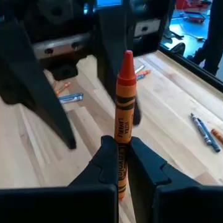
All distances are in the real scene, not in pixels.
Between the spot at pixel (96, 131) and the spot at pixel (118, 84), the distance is 33 cm.
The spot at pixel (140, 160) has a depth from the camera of 8 cm.
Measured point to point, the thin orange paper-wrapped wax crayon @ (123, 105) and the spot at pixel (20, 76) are 6 cm apart.
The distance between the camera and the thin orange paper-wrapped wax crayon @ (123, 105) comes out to 9 cm.
